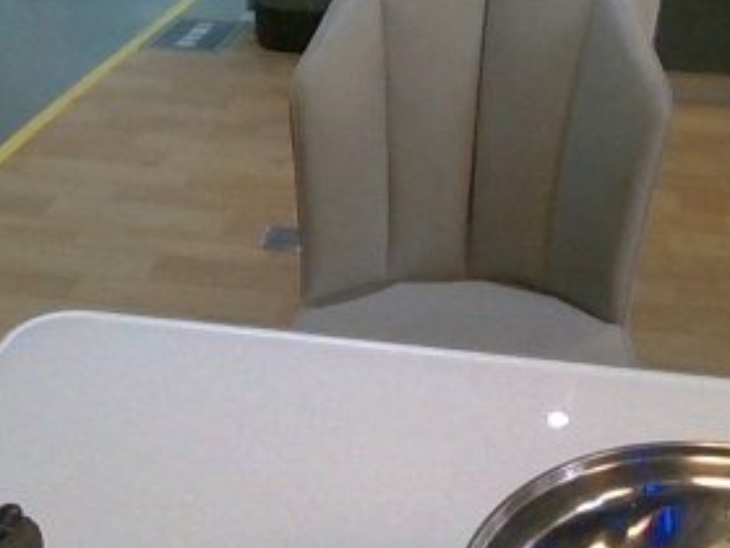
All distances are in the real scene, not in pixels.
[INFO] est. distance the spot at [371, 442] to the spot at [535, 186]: 31 inches
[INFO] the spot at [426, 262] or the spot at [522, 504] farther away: the spot at [426, 262]
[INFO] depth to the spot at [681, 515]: 18 inches
